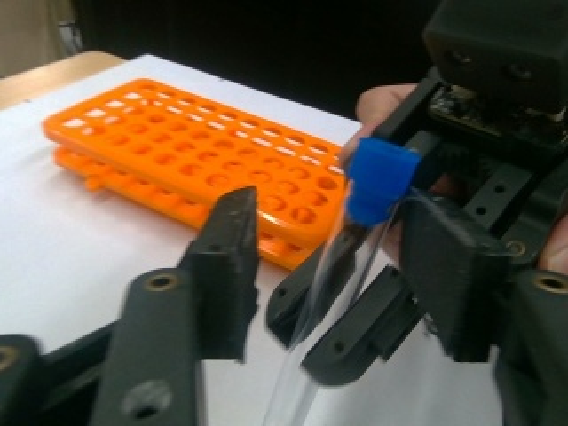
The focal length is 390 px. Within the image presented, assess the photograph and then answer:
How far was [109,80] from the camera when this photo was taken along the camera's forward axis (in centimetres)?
47.6

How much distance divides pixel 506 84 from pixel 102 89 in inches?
17.89

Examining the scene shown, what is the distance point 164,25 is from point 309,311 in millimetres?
1366

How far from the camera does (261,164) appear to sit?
0.301 meters

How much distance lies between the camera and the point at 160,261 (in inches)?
10.84

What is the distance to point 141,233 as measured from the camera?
0.293 meters

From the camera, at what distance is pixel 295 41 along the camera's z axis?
1.057m

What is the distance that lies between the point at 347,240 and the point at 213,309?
0.147 feet

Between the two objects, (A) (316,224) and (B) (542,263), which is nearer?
(B) (542,263)

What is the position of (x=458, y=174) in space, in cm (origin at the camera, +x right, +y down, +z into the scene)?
(6.7, -1.5, 14.6)

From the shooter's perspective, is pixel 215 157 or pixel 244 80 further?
pixel 244 80

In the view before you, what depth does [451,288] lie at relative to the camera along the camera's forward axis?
0.074 meters

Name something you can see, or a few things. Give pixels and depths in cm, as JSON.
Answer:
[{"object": "tube", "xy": [380, 178], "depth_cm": 9.8}]

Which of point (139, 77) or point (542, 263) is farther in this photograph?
point (139, 77)

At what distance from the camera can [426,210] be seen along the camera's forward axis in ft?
0.279

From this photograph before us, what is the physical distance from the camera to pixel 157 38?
1.290m

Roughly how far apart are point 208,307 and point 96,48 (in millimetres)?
1476

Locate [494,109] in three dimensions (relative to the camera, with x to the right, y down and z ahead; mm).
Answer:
(72, -35, 129)
